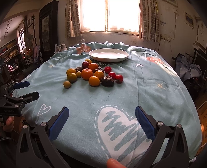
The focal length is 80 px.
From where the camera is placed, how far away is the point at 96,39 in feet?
4.111

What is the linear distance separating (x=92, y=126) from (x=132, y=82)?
20.0 cm

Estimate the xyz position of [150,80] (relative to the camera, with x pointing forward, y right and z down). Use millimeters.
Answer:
(284, 197, -16)

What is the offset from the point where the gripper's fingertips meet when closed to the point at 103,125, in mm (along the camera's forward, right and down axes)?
(22, 0, 51)

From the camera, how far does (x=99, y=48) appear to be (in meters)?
0.620

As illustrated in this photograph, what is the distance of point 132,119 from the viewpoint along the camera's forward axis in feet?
0.537

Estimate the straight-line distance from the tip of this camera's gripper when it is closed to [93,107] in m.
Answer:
0.079

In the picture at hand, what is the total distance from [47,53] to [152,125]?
2108 mm

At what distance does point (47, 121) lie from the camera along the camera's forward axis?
0.481 feet

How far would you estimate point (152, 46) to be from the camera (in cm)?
101.7

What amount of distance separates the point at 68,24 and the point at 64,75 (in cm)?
124.6

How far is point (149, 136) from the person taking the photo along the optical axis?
0.060 metres

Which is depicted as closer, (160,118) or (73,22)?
(160,118)

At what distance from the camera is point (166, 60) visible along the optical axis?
1007 millimetres

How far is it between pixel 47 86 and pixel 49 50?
5.496 feet

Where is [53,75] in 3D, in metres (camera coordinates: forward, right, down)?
(0.346, -0.250, -0.046)

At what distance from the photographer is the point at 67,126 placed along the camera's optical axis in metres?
0.149

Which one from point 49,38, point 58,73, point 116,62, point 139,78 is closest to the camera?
point 139,78

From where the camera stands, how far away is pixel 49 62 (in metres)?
0.458

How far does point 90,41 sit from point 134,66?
1215 millimetres

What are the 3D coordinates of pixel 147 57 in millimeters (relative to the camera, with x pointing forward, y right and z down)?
(483, 323, -191)

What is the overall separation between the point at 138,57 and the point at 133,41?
81.9cm

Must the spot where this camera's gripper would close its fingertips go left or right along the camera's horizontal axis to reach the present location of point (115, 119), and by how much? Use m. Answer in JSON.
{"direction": "right", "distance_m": 0.028}

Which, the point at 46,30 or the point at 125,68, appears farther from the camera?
the point at 46,30

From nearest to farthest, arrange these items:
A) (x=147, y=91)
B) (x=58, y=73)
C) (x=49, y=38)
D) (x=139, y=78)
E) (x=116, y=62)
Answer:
(x=147, y=91) < (x=139, y=78) < (x=58, y=73) < (x=116, y=62) < (x=49, y=38)

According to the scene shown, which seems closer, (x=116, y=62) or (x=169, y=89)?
(x=169, y=89)

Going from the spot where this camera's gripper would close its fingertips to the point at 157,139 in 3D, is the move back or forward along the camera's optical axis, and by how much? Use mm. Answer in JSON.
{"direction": "back", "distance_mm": 88}
